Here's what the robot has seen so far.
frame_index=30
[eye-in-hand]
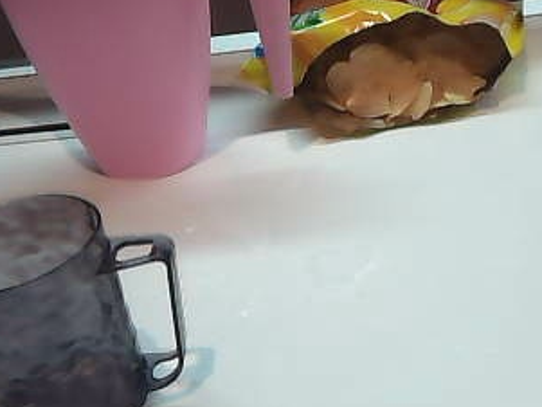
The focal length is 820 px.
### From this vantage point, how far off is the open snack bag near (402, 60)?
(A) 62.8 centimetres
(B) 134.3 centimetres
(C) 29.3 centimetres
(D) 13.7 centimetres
(A)

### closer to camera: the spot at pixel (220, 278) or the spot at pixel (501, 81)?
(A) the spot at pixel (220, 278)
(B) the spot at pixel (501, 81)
(A)

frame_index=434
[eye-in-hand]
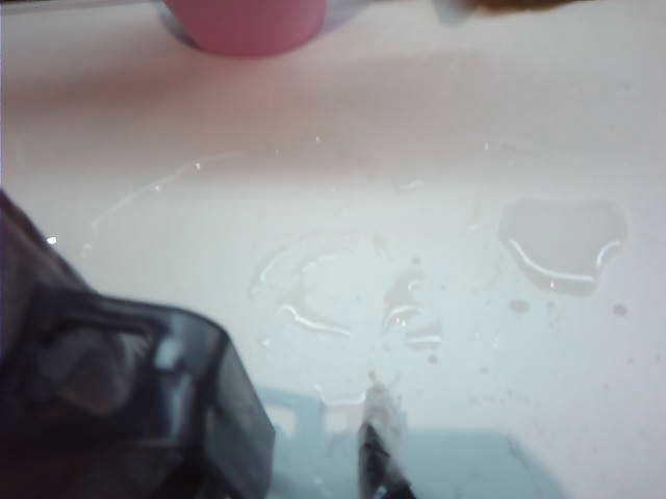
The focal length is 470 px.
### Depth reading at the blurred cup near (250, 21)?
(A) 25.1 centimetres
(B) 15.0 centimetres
(A)

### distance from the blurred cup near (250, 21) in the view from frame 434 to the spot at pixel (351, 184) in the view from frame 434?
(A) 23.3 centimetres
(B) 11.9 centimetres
(B)

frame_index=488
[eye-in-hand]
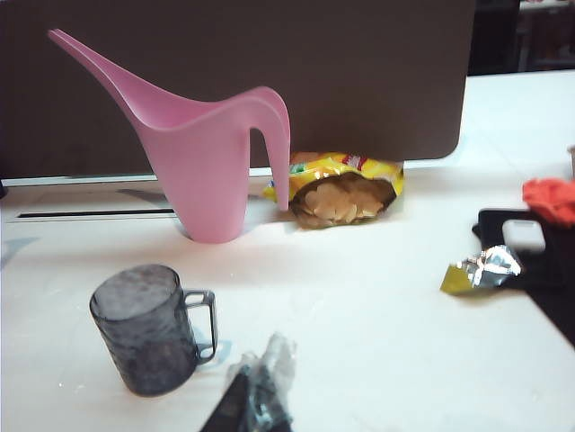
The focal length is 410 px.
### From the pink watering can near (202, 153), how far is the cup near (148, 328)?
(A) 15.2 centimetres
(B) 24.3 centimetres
(B)

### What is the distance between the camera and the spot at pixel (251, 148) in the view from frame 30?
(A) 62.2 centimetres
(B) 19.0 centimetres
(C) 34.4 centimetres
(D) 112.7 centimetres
(A)

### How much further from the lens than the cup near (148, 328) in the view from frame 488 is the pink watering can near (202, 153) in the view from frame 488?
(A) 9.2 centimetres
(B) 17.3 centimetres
(B)

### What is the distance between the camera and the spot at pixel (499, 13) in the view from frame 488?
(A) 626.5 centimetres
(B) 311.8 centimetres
(B)

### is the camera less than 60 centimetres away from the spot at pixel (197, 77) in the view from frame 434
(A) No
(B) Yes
(B)

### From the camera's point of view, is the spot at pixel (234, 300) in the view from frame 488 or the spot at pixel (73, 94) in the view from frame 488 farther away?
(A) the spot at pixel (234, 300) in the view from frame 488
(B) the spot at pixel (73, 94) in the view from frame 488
(B)

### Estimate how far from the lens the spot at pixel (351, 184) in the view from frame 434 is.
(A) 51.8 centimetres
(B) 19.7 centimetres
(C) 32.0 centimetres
(B)

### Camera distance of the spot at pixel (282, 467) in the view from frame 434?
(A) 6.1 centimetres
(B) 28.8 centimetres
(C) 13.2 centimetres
(C)

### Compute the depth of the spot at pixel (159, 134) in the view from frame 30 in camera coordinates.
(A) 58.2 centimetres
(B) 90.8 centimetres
(A)

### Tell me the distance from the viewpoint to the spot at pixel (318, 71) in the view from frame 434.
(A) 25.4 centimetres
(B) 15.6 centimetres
(A)

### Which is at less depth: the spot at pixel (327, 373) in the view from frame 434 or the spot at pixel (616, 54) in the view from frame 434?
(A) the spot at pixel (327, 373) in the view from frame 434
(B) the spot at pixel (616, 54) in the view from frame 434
(A)

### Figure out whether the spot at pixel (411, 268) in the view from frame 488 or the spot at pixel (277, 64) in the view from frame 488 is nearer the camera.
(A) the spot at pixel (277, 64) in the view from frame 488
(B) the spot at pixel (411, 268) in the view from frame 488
(B)

